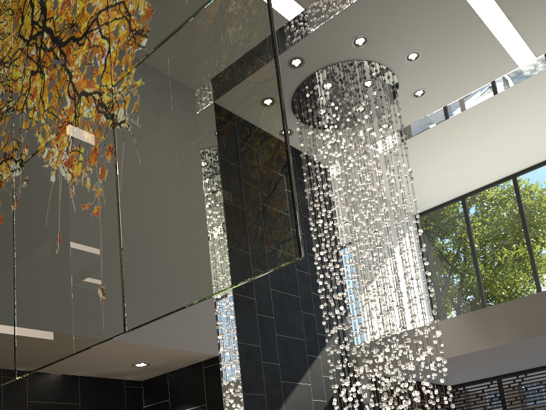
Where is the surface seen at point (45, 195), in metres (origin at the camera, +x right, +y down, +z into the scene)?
(-0.56, -0.02, 1.54)

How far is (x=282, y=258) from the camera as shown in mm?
966

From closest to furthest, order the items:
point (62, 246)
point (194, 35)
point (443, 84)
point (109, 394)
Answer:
1. point (194, 35)
2. point (62, 246)
3. point (109, 394)
4. point (443, 84)

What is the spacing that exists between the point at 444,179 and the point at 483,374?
10.3 ft

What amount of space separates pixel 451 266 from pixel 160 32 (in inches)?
385

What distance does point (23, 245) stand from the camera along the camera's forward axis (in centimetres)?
156

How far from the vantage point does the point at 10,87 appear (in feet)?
5.97

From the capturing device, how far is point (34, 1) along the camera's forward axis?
1828 mm

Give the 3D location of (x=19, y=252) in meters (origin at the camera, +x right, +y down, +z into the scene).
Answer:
(-0.64, 0.12, 1.57)

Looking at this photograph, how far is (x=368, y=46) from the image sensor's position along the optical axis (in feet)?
23.8

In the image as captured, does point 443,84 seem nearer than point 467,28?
No

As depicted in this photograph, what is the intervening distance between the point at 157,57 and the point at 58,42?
1.50 ft

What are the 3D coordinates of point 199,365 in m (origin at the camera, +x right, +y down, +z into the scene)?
(-0.78, 1.67, 6.29)

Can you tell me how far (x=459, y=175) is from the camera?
1008 centimetres

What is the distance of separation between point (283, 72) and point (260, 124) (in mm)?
6502

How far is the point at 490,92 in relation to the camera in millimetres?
8237

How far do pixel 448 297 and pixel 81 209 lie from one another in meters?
9.66

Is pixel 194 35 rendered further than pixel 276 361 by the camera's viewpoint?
No

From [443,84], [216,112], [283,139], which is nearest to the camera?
[283,139]

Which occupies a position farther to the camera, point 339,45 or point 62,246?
point 339,45

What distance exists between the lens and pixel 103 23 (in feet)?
5.04

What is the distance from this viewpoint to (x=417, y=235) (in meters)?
6.71

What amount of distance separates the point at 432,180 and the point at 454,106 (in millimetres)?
1915
